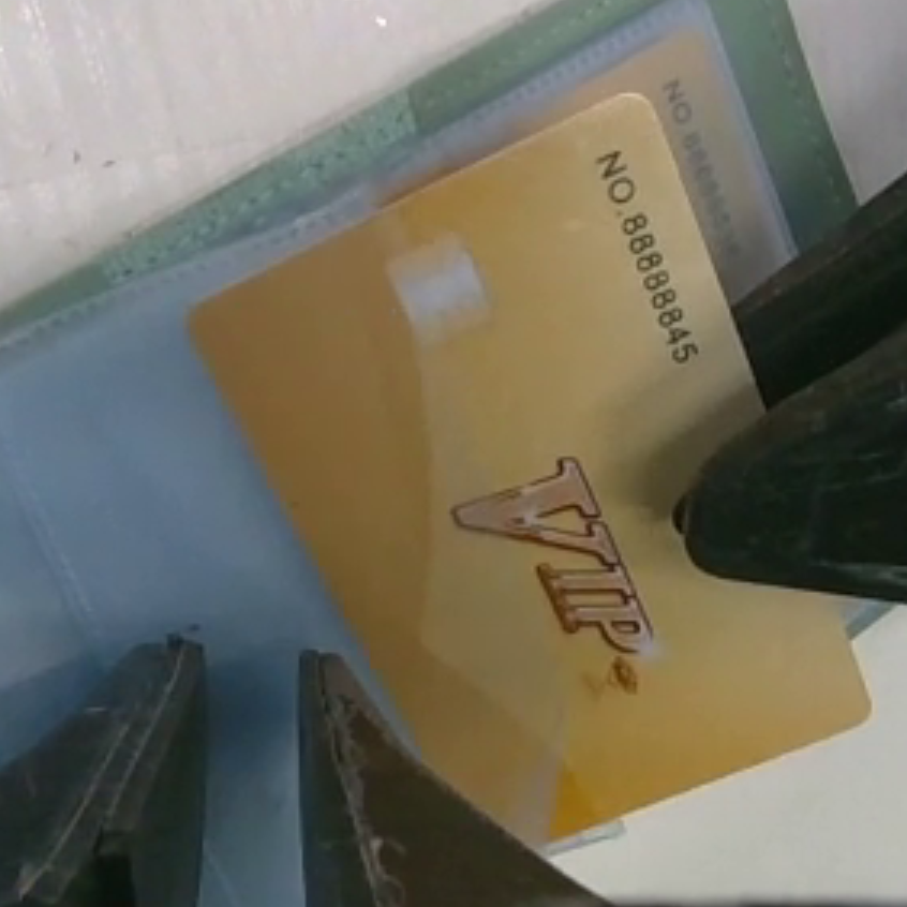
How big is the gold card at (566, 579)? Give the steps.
True size ~ 8.2 cm
Edge pixels: (413, 195), (654, 799)
Size in pixels = sqrt((654 - 413)**2 + (799 - 195)**2) = 650 px
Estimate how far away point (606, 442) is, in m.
0.146
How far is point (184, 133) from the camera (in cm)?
14.6
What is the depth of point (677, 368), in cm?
14.3
